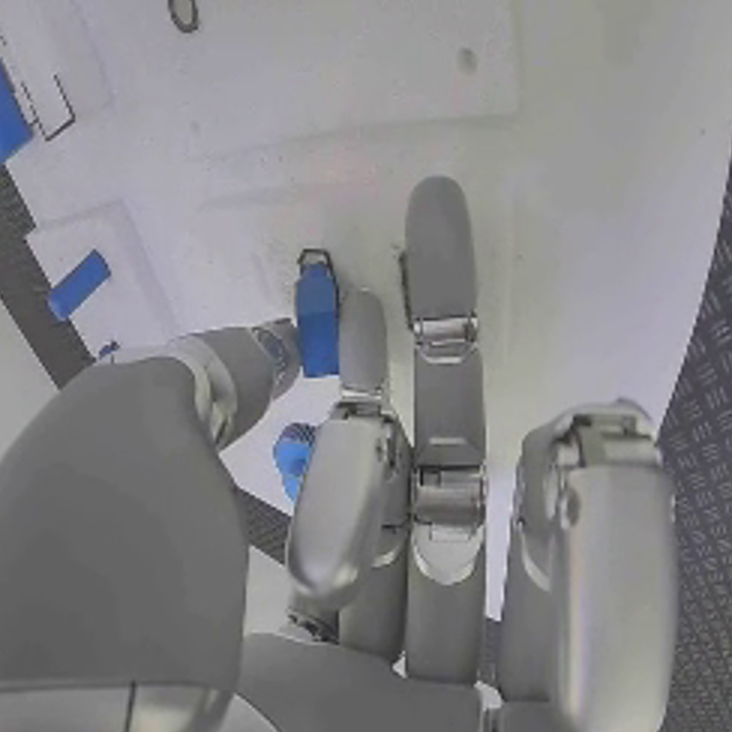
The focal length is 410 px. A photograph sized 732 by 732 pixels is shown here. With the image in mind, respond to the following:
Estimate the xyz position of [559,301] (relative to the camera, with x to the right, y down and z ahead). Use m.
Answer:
(0.054, -0.014, 0.109)

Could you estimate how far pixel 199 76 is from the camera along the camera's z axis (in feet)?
0.361

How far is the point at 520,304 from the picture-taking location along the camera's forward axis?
0.377ft

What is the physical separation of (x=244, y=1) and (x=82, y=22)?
8.8 centimetres

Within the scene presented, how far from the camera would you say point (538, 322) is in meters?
0.115

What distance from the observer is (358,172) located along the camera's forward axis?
0.113 meters

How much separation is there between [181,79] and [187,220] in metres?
0.055

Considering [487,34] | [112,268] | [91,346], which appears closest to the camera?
[487,34]

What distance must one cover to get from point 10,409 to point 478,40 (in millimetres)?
1504

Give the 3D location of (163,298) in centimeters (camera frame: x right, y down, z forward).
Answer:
(-10.8, -3.1, 20.3)

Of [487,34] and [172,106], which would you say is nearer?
[487,34]

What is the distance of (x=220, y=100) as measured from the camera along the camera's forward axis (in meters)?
0.113

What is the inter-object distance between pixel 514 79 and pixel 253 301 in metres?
0.122

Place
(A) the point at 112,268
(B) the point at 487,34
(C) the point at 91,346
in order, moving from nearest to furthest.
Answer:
(B) the point at 487,34 → (A) the point at 112,268 → (C) the point at 91,346

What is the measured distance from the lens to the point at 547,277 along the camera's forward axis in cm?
10.7

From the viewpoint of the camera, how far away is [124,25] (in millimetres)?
112

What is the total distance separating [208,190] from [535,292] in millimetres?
116

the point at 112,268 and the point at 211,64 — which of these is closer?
the point at 211,64

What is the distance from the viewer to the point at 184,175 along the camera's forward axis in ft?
0.475

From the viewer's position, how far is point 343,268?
0.434 feet

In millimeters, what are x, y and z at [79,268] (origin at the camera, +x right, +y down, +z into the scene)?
(-149, -45, 181)

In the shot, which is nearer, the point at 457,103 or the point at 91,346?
the point at 457,103

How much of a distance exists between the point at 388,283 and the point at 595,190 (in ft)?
0.206
